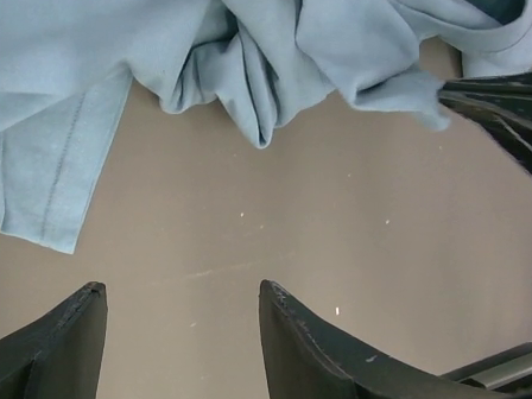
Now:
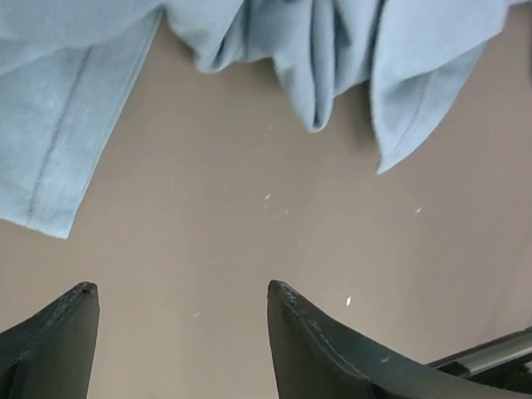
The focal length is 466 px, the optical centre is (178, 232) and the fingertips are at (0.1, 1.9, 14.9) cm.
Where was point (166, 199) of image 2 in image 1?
[154, 219]
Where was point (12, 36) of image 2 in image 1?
[19, 91]
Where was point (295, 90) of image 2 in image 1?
[239, 117]
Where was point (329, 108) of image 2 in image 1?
[271, 128]
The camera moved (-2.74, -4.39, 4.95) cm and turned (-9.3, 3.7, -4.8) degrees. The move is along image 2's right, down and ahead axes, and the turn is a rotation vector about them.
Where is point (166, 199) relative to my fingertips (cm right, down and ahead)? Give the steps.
Same point in image 1: (154, 219)
Lens distortion: small
Without the rotation = (154, 219) rotated by (9.3, -3.7, 4.8) degrees = (127, 139)
Parallax in y = 139 − 199 = -60 px
Pixels from centre = 139 − 232 = -93 px
Depth = (focal length × move down − pixels from centre × move ahead) ÷ parallax = (466 × (-4.39) − (-93) × 4.95) ÷ (-60) = (-2045.74 − (-460.35)) ÷ (-60) = -1585.39 ÷ (-60) = 26.4 cm
Right of the camera = (x − centre x) × depth ÷ focal length = (166 − 178) × 26.4 ÷ 466 = -0.7 cm
Down from the camera = (y − centre y) × depth ÷ focal length = (199 − 232) × 26.4 ÷ 466 = -1.9 cm
From the fingertips = (right, down, depth) − fingertips = (-0.7, -1.9, 26.4) − (0.1, 1.9, 14.9) = (-0.8, -3.8, 11.5) cm
Between the fingers? no
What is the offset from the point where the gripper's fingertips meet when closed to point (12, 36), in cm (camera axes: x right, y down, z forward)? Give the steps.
Same point in image 1: (19, 91)
Lens distortion: small
Without the rotation = (19, 91) rotated by (9.3, -3.7, 4.8) degrees = (-11, -17)
Parallax in y = -17 − 36 = -53 px
Pixels from centre = -17 − 232 = -249 px
Depth = (focal length × move down − pixels from centre × move ahead) ÷ parallax = (466 × (-4.39) − (-249) × 4.95) ÷ (-53) = (-2045.74 − (-1232.55)) ÷ (-53) = -813.19 ÷ (-53) = 15.3 cm
Right of the camera = (x − centre x) × depth ÷ focal length = (12 − 178) × 15.3 ÷ 466 = -5.5 cm
Down from the camera = (y − centre y) × depth ÷ focal length = (36 − 232) × 15.3 ÷ 466 = -6.4 cm
From the fingertips = (right, down, depth) − fingertips = (-5.5, -6.4, 15.3) − (0.1, 1.9, 14.9) = (-5.6, -8.3, 0.4) cm
Between the fingers? no
